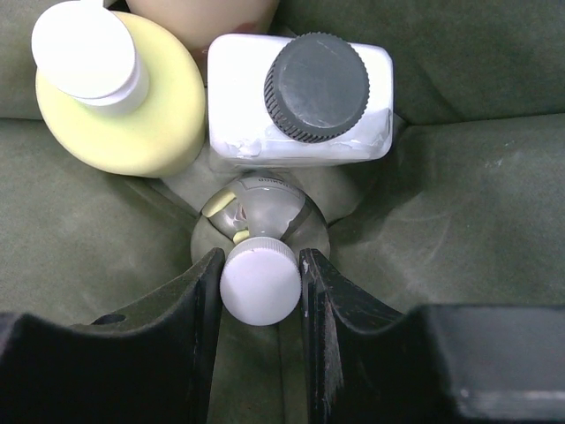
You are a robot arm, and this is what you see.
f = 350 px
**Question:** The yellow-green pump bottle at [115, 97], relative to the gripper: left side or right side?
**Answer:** Looks like left.

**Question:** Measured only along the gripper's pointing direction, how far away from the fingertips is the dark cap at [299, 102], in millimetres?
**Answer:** 21 millimetres ahead.

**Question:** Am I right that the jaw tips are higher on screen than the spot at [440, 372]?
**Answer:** Yes.

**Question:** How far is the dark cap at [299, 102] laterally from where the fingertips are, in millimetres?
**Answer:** Estimate: 14 millimetres to the right.

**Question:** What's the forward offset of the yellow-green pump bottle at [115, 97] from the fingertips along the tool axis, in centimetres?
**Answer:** Looks like 2.9 centimetres.

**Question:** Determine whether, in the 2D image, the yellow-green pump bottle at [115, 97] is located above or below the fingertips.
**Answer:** In the 2D image, the yellow-green pump bottle at [115, 97] is above the fingertips.

